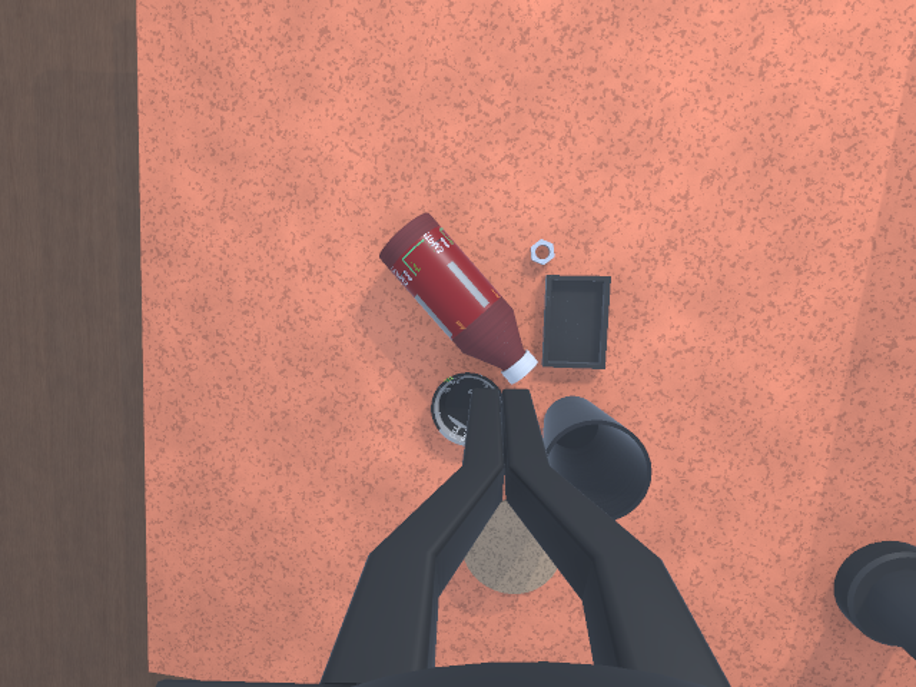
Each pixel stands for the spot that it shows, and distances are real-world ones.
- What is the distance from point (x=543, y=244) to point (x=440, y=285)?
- ~10.2 cm.
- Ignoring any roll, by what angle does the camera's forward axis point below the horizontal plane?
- ~80 degrees.
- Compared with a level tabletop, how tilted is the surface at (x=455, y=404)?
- ~0 degrees.
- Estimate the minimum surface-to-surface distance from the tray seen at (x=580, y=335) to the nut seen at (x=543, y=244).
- ~0.9 cm.
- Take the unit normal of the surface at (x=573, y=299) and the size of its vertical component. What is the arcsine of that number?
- ~90 degrees.
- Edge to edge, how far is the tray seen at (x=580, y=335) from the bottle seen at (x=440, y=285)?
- ~1.1 cm.
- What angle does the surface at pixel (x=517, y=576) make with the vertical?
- ~90 degrees.
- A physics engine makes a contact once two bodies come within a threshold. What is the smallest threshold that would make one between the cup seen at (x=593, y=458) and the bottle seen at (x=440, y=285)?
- ~3.9 cm.
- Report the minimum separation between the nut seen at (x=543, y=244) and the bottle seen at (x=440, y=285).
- ~4.2 cm.
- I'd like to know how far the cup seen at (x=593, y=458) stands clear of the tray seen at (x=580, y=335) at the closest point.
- ~2.7 cm.
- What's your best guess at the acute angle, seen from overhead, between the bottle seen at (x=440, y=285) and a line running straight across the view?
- ~48 degrees.
